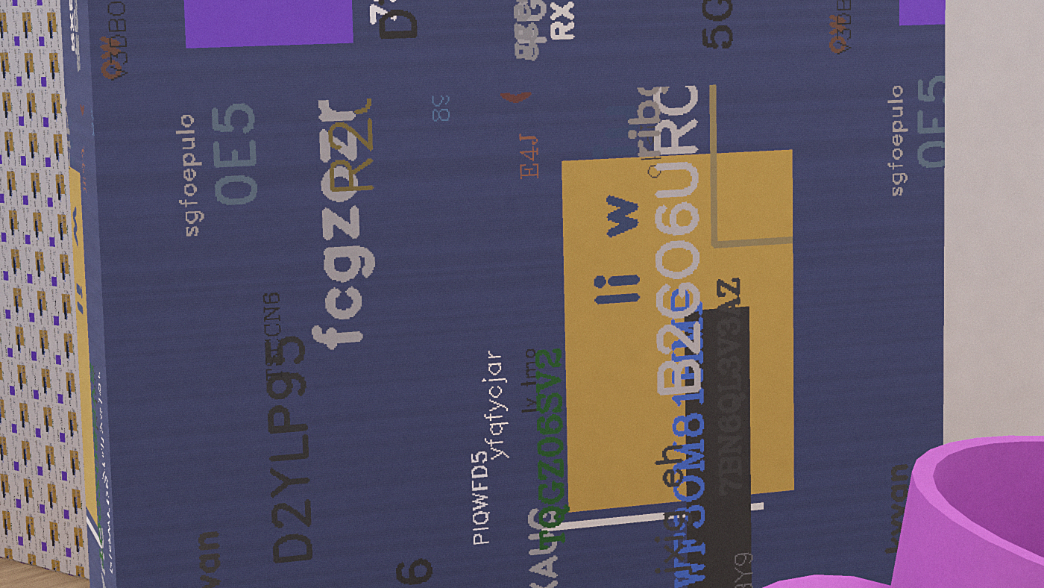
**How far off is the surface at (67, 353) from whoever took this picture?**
It's roughly 3.420m from the lens.

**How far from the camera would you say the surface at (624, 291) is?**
Depth: 0.556m.

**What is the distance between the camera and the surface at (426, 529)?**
It's roughly 0.548m from the lens.

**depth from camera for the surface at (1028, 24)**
It's 3.604m away.

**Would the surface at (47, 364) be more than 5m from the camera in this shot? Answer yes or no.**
No

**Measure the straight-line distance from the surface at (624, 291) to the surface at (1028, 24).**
Roughly 3.178m in a straight line.

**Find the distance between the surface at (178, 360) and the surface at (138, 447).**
Roughly 0.022m in a straight line.

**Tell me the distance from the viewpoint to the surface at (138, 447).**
The depth is 0.524m.

